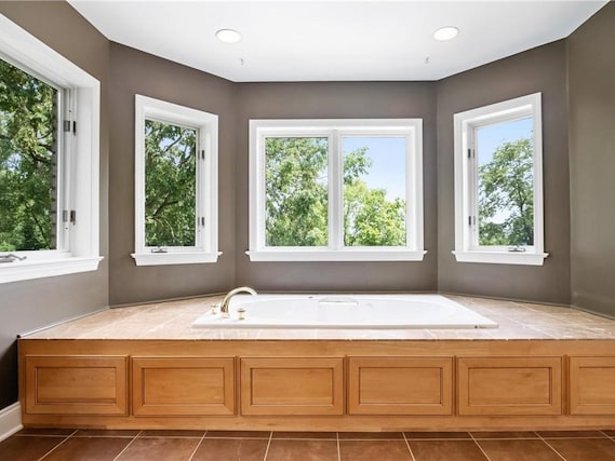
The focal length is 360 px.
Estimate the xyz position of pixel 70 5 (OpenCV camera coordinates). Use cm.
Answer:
(-140, -133, 215)

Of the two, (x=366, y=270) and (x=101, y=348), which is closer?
(x=101, y=348)

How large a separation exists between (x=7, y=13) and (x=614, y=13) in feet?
10.7

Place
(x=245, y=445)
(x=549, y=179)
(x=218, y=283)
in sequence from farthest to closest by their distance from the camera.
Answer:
(x=218, y=283), (x=549, y=179), (x=245, y=445)

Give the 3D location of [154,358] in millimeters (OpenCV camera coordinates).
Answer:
(-757, 636, 1786)

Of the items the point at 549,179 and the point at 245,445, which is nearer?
the point at 245,445

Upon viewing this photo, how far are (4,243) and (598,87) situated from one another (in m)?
3.49

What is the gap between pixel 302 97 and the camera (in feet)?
9.85

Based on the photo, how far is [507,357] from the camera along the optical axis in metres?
1.72

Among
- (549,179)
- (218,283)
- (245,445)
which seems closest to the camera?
(245,445)

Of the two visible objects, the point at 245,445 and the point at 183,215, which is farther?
the point at 183,215

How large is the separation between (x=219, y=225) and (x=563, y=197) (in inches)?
101

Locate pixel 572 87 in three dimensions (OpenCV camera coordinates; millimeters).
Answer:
(1799, -969, 2358)

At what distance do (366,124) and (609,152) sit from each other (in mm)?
1649

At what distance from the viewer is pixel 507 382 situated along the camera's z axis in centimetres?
173

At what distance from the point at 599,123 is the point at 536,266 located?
1.00 m

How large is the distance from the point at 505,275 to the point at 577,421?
44.3 inches

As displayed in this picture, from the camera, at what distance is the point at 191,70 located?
2.83 m

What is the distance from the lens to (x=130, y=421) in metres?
1.81

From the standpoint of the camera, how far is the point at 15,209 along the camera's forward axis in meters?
1.93

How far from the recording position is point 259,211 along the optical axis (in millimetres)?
3060

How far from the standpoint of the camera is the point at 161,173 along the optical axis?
279 centimetres

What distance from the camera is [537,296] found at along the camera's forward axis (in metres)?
2.51
